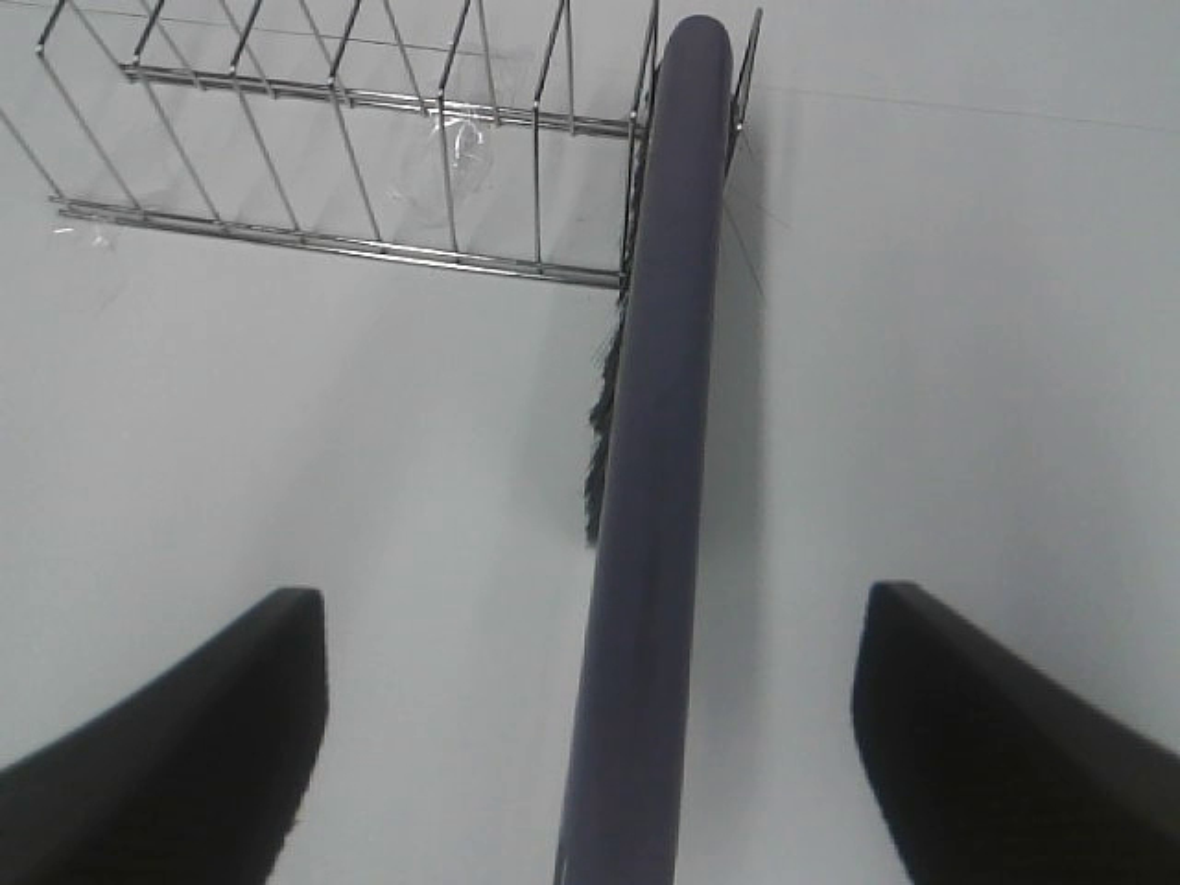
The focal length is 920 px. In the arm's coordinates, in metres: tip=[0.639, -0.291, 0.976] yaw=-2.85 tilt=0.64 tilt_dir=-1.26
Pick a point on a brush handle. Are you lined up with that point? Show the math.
Brush handle: at (657, 445)
Going straight down, the gripper lands at: (585, 661)
Offset right in the image: about 0.021 m
Offset up in the image: about 0.064 m
Image right, in the arm's axes = (cos(yaw), sin(yaw)) = (cos(-2.85), sin(-2.85)) = (-0.958, -0.287)
Image up, in the arm's axes = (-sin(yaw), cos(yaw)) = (0.287, -0.958)
Move = offset right * image right + offset up * image up = 0.021 * (-0.958, -0.287) + 0.064 * (0.287, -0.958) = (-0.002, -0.067) m
Target = tip + move = (0.639, -0.291) + (-0.002, -0.067) = (0.637, -0.358) m
Length of the move = sqrt((-0.002)^2 + (-0.067)^2) = 0.067 m
Lined up (within 0.02 m)? 0.067 >= 0.02, so no
